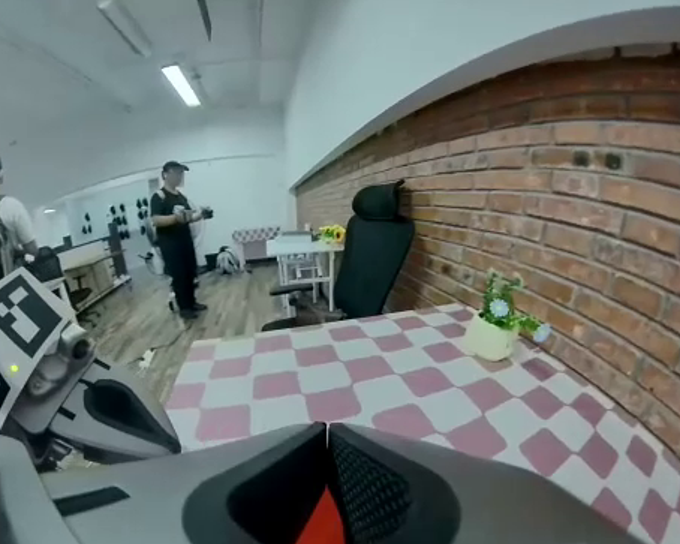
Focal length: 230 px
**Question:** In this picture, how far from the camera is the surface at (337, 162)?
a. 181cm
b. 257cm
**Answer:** a

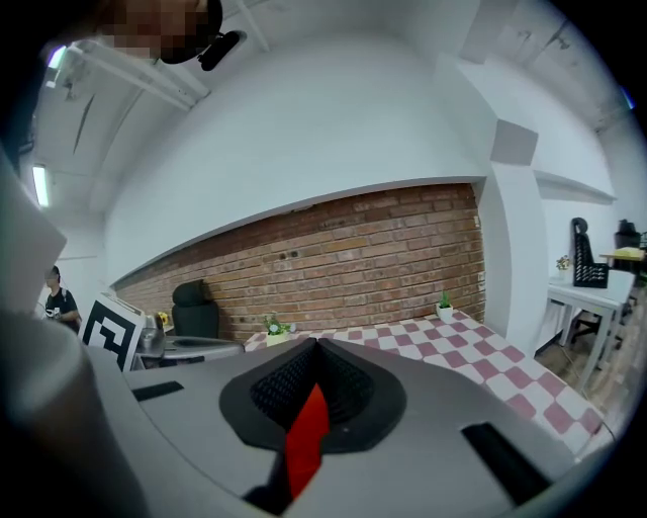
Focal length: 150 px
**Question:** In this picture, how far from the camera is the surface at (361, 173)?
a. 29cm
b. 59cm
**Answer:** b

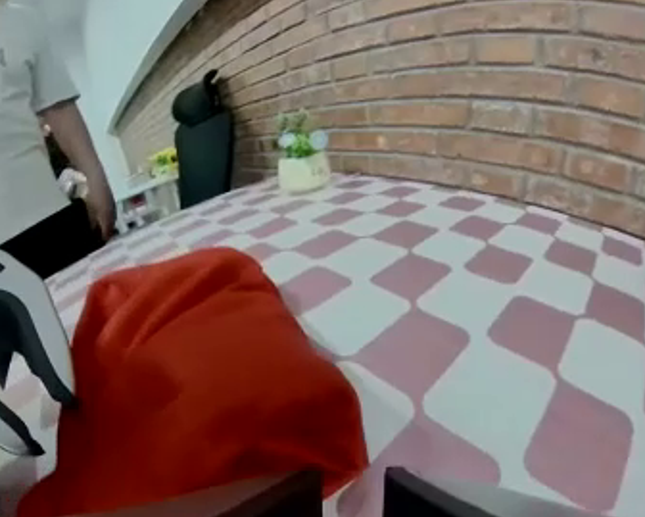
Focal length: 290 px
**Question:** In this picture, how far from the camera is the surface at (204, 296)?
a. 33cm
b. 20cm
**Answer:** b

